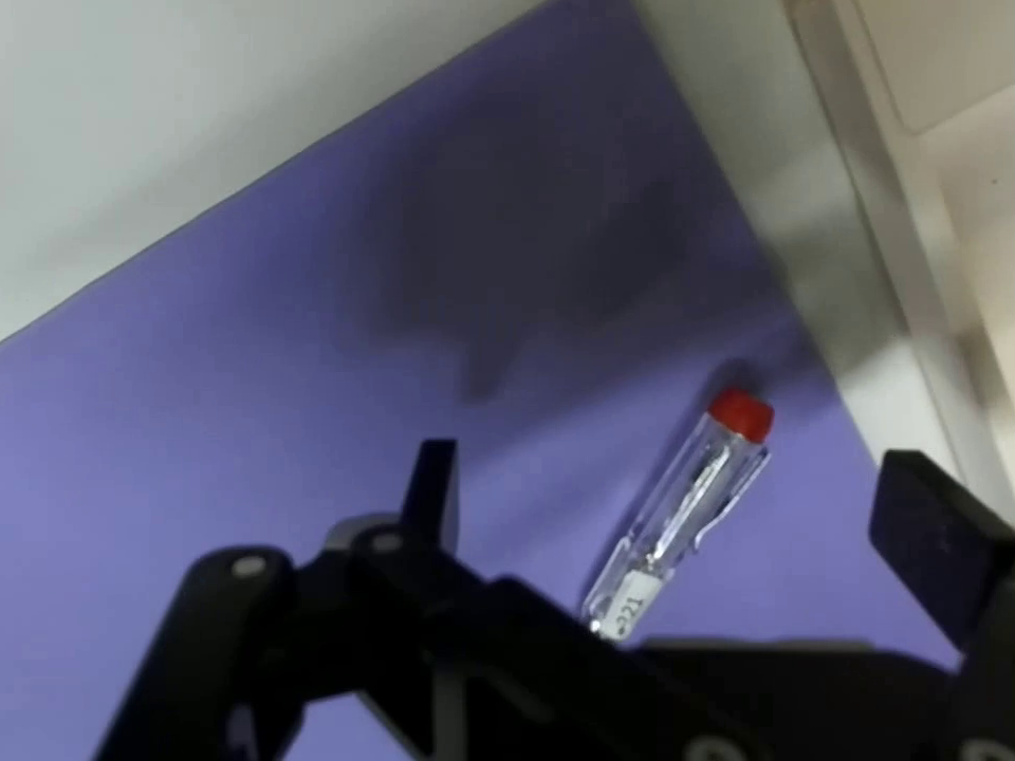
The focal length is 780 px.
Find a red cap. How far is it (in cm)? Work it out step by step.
Pixel: (739, 410)
Edge pixels: (715, 398), (770, 429)
Size in the image = √((770 - 715)² + (429 - 398)²) = 63 px
Physical size ≈ 1.5 cm
Depth = focal length · physical size / size in the image = 780 · 1.5 / 63 = 18.6 cm
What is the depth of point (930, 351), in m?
0.189
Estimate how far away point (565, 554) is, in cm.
20.5
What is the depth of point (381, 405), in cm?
19.2
